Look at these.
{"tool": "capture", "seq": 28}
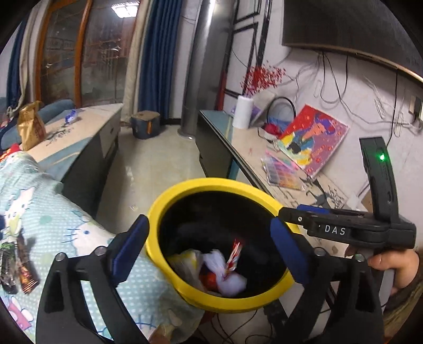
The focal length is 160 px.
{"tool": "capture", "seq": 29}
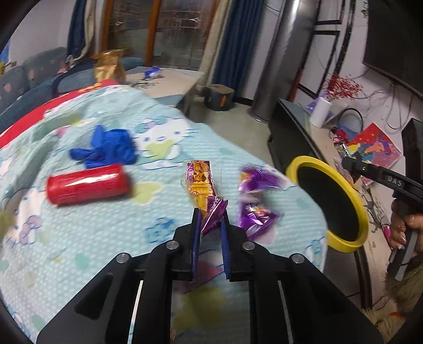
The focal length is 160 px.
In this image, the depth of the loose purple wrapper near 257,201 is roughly 16.5 cm.
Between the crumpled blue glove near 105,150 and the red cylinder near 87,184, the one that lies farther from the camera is the crumpled blue glove.
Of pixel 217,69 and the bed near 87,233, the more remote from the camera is pixel 217,69.
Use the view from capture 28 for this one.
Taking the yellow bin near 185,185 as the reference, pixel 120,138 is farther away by 123.8 cm.
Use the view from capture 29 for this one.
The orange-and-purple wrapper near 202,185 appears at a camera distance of 14.0 cm.
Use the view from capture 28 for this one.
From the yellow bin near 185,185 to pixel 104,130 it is 89.4 cm.
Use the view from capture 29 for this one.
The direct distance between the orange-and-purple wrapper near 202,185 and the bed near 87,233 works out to 11.5 cm.
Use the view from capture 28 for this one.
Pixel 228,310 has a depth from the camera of 13.5 cm.
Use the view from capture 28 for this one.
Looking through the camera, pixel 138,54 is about 130.0 cm away.
